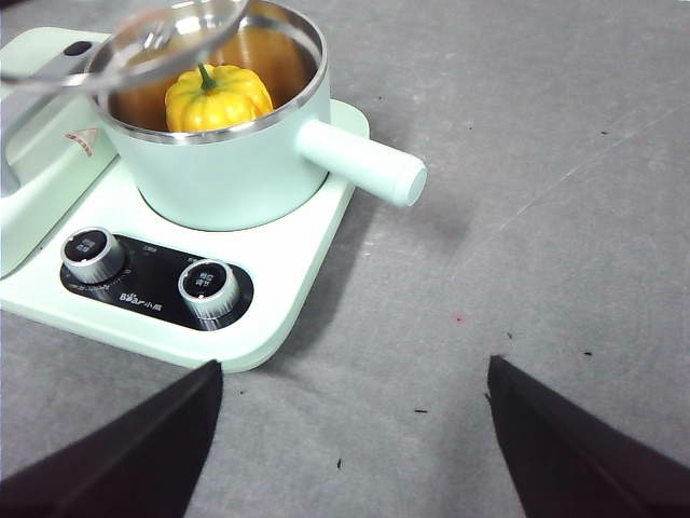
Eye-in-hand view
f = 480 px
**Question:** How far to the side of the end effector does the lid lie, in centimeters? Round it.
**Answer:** left: 14

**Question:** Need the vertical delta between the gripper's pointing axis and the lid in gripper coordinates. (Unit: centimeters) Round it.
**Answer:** up: 9

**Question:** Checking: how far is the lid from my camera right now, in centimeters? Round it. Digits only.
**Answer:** 37

